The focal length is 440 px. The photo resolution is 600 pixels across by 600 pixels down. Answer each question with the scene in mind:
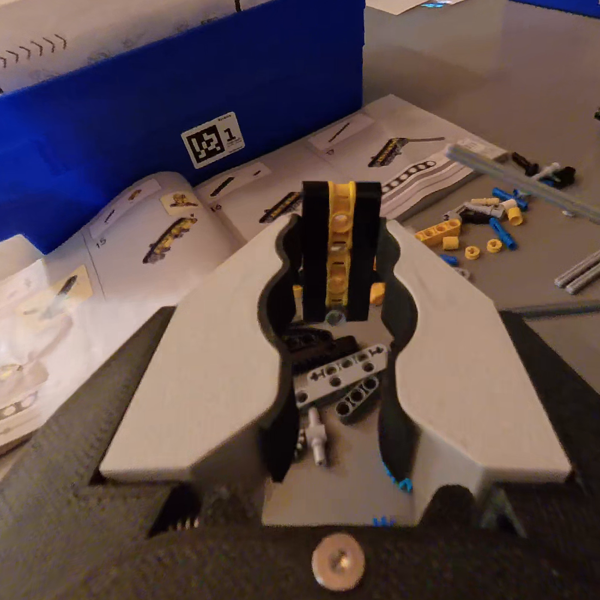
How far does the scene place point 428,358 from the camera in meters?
0.081

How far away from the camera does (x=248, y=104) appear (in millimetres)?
303

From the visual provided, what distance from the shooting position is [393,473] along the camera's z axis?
16.4cm

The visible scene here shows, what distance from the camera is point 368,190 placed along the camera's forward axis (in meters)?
0.127

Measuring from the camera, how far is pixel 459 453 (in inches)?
2.59

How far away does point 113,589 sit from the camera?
0.054 meters

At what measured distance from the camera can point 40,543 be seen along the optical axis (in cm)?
6.2

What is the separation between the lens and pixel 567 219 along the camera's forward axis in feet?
0.763

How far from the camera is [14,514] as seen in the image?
0.066 metres
